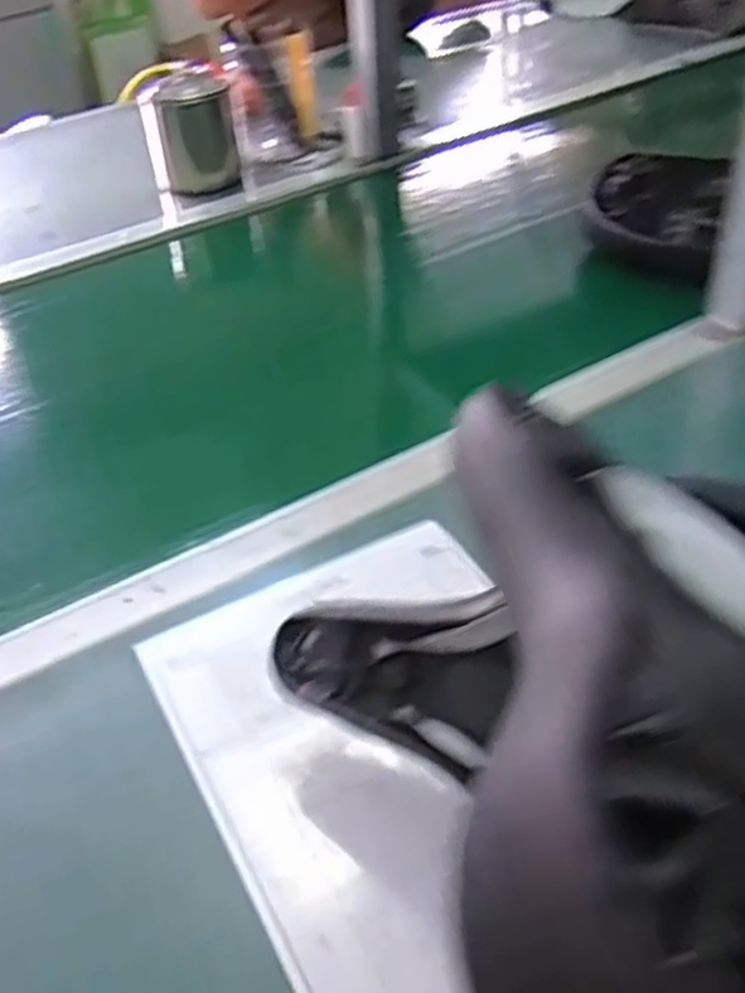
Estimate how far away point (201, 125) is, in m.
1.060
